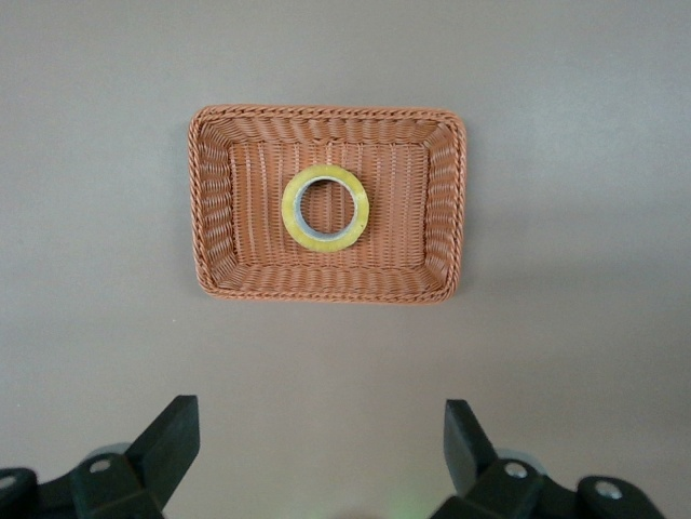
(1) Grasp planning: width of the tape?
Options: 0.017 m | 0.111 m | 0.060 m | 0.032 m
Solution: 0.111 m
(2) What is the true 3D distance from the tape at (x=315, y=240) to the basket at (x=248, y=148)?
Options: 0.161 m | 0.092 m
Solution: 0.161 m
(3) The basket — how wide is it in reality?
Options: 0.242 m | 0.133 m | 0.440 m
Solution: 0.242 m
(4) What is the longest dimension of the basket?
Options: 1.601 m | 3.450 m | 0.743 m | 0.345 m
Solution: 0.345 m
